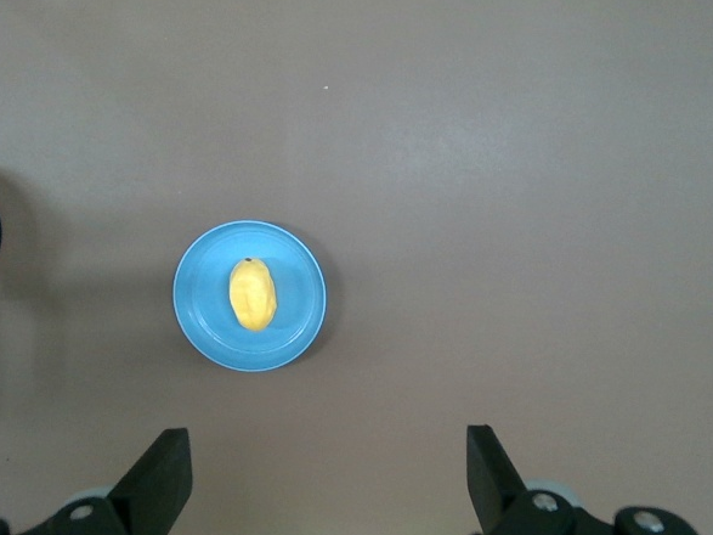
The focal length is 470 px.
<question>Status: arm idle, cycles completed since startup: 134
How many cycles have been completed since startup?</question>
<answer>134 cycles have been completed since startup.</answer>
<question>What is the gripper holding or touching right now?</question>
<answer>Nothing</answer>
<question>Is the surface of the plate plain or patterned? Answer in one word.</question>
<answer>Plain</answer>
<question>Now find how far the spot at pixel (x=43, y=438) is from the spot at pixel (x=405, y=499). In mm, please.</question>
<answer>As the crow flies, the spot at pixel (x=405, y=499) to the spot at pixel (x=43, y=438) is 518 mm.</answer>
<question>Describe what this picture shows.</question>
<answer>A yellow, oval item sits on a round blue plate on a smooth greyish-beige surface, with two dark gripper fingers at the bottom of the view.</answer>
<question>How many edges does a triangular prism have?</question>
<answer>A triangular prism has nine edges.</answer>
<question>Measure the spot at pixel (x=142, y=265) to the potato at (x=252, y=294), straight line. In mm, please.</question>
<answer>The spot at pixel (x=142, y=265) and the potato at (x=252, y=294) sit about 175 mm from each other.</answer>
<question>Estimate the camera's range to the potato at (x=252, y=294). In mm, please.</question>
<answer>In camera coordinates, the potato at (x=252, y=294) has a depth of 559 mm.</answer>
